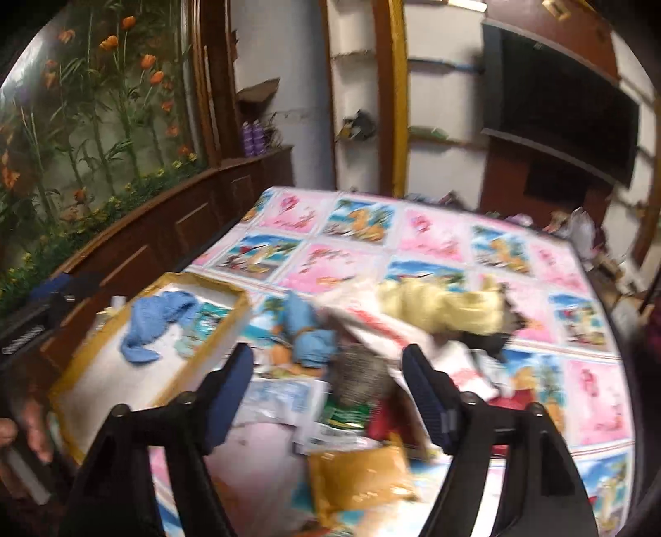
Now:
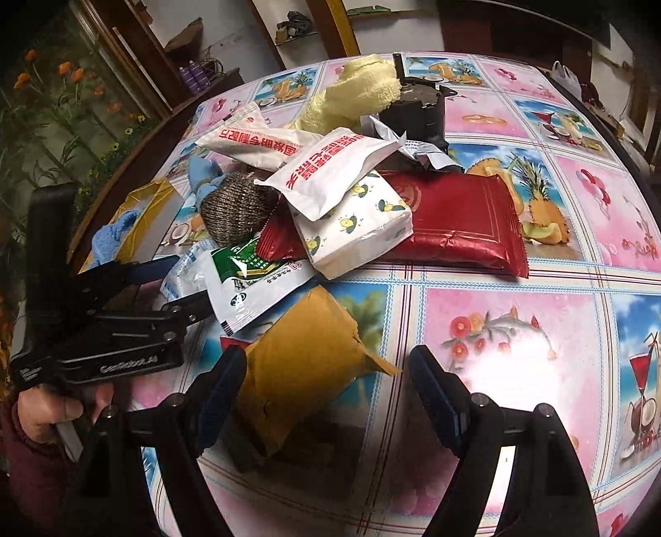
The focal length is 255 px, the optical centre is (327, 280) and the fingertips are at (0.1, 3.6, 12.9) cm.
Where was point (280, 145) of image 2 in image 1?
[400, 338]
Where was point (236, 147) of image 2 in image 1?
[358, 323]
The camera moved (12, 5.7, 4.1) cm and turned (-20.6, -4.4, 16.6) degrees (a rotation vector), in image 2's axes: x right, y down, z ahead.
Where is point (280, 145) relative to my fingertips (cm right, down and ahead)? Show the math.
Same point in image 1: (400, 338)
Lens distortion: noticeable, but triangulation still works here
Without the rotation = (400, 338) rotated by (20.6, 4.4, -16.6) degrees = (422, 220)
Parallax in x = 422 - 280 = 142 px
Pixels from centre = 422 - 327 = 95 px
Depth = (focal length · move right - pixels from centre · move ahead) / parallax = (255 · 12 - 95 · 4.1) / 142 = (3060 - 389.5) / 142 = 2670.5 / 142 = 18.8 cm
Right of the camera ≈ -3.9 cm
Down from the camera ≈ -11.2 cm
Offset = (right, down, depth) - fingertips = (-3.9, -11.2, 18.8) - (0.1, 3.6, 12.9) = (-4.0, -14.8, 5.9) cm
Between the fingers? no
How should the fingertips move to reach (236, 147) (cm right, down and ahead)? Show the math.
Same point in image 1: (358, 323)
Lens distortion: too large to triangulate
Depth ≈ 18.2 cm
Right of the camera ≈ -7.5 cm
Down from the camera ≈ -11.1 cm
Offset = (right, down, depth) - fingertips = (-7.5, -11.1, 18.2) - (0.1, 3.6, 12.9) = (-7.6, -14.7, 5.3) cm
Between the fingers? no
